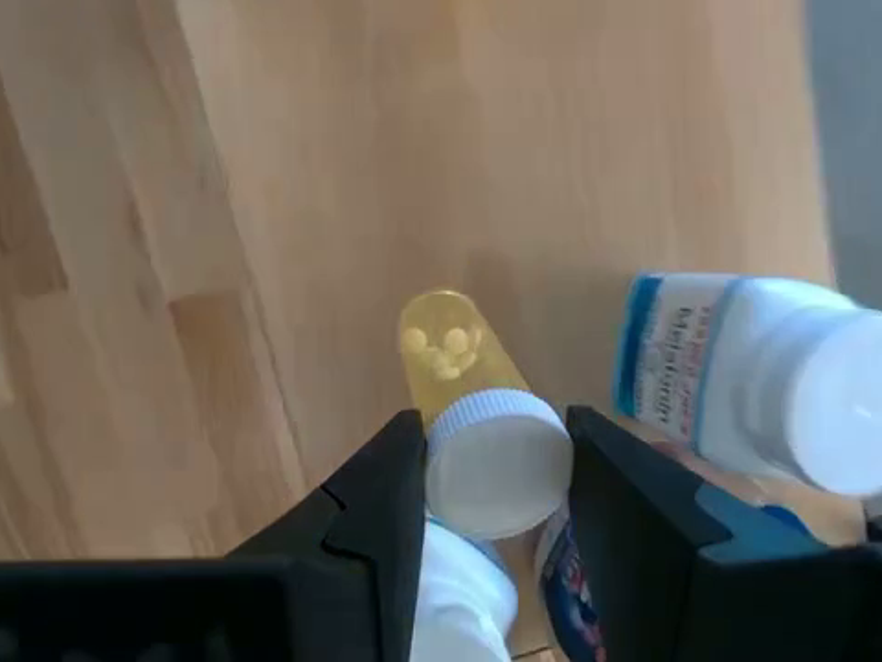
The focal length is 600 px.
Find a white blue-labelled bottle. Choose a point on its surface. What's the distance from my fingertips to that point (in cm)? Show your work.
Where the fingertips would meet: pixel (497, 433), depth ≈ 10.9 cm
White blue-labelled bottle: pixel (780, 385), depth ≈ 12.3 cm
Forward = object depth − fingertip depth = 12.3 − 10.9 = 1.4 cm
Right of the fingertips ≈ 6.0 cm
Down from the fingertips ≈ -0.7 cm
Total distance = √(forward² + right² + down²) = √(1.4² + 6.0² + (-0.7)²) = 6.2 cm
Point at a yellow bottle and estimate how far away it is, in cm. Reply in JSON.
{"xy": [443, 350], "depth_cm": 15.7}
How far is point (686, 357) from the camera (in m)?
0.154
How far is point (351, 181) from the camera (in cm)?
18.1
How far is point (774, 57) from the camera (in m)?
0.197
